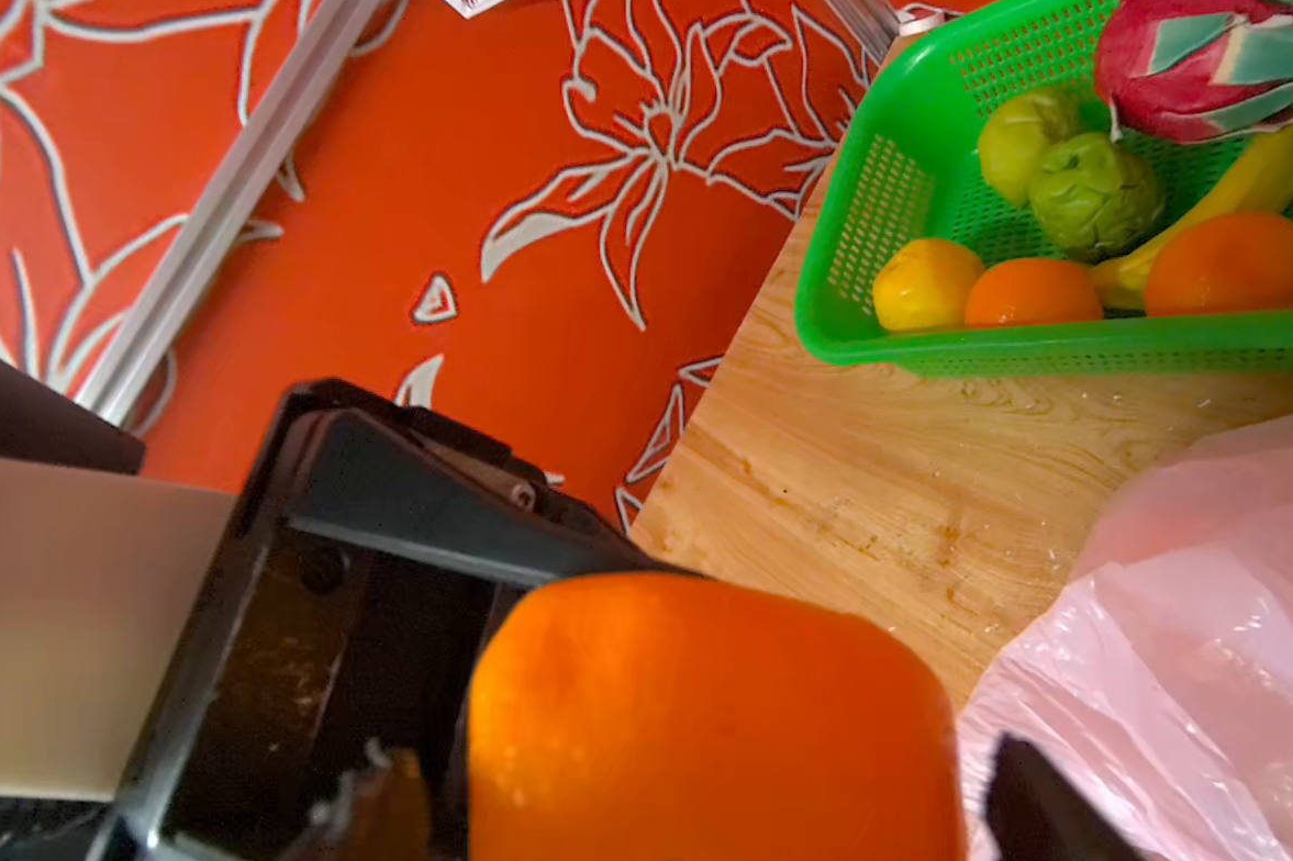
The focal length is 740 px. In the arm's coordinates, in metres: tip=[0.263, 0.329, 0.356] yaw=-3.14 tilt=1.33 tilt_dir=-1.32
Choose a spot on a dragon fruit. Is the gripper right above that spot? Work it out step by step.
Dragon fruit: at (1173, 64)
Where the gripper would land: (701, 780)
Offset right in the image ≈ 0.122 m
Offset up in the image ≈ 0.341 m
Image right, in the arm's axes = (cos(yaw), sin(yaw)) = (cos(-3.14), sin(-3.14)) = (-1.000, -0.002)
Image up, in the arm's axes = (-sin(yaw), cos(yaw)) = (0.002, -1.000)
Move = offset right × image right + offset up × image up = 0.122 × (-1.000, -0.002) + 0.341 × (0.002, -1.000) = (-0.121, -0.341) m
New position = tip + move = (0.263, 0.329) + (-0.121, -0.341) = (0.142, -0.012) m
Distance to move = √((-0.121)² + (-0.341)²) = 0.362 m
Lined up (within 0.02 m)? 0.362 ≥ 0.02, so no
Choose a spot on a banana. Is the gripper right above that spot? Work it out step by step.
Banana: at (1269, 179)
Where the gripper would land: (701, 780)
Offset right in the image ≈ 0.130 m
Offset up in the image ≈ 0.306 m
Image right, in the arm's axes = (cos(yaw), sin(yaw)) = (cos(-3.14), sin(-3.14)) = (-1.000, -0.002)
Image up, in the arm's axes = (-sin(yaw), cos(yaw)) = (0.002, -1.000)
Move = offset right × image right + offset up × image up = 0.130 × (-1.000, -0.002) + 0.306 × (0.002, -1.000) = (-0.129, -0.306) m
New position = tip + move = (0.263, 0.329) + (-0.129, -0.306) = (0.134, 0.023) m
Distance to move = √((-0.129)² + (-0.306)²) = 0.332 m
Lined up (within 0.02 m)? 0.332 ≥ 0.02, so no
